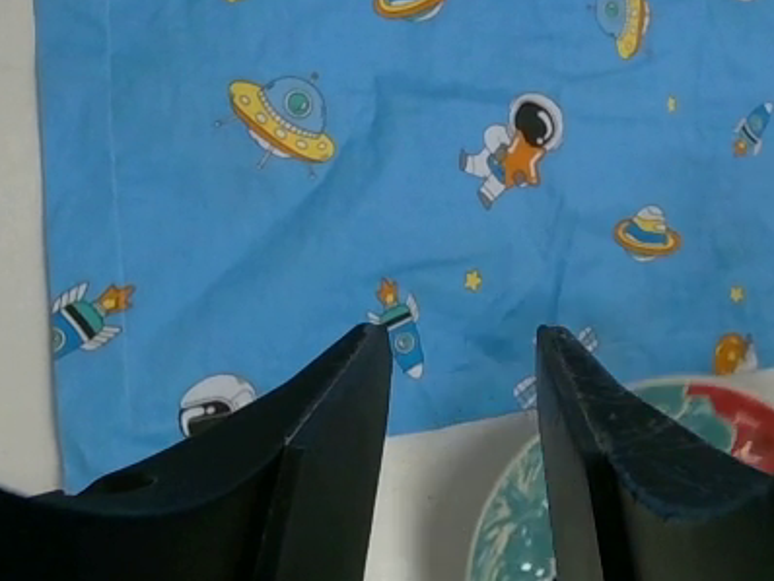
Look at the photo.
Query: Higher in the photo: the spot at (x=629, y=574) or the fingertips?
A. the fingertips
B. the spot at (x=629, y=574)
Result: A
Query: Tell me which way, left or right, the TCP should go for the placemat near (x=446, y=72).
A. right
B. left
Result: B
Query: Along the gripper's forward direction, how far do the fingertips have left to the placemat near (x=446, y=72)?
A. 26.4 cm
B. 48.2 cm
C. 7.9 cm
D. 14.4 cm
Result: A
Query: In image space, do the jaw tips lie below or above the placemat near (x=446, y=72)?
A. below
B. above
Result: A
